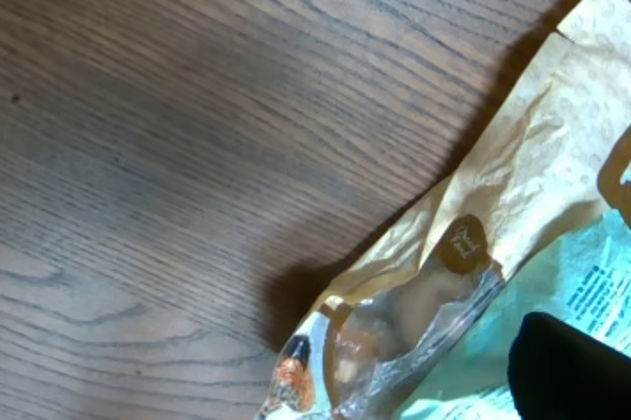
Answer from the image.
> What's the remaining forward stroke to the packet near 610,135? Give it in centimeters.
Looks like 12.6 centimeters.
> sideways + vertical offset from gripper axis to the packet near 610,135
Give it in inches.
You'd move 5.7 inches to the right and 1.0 inches down.
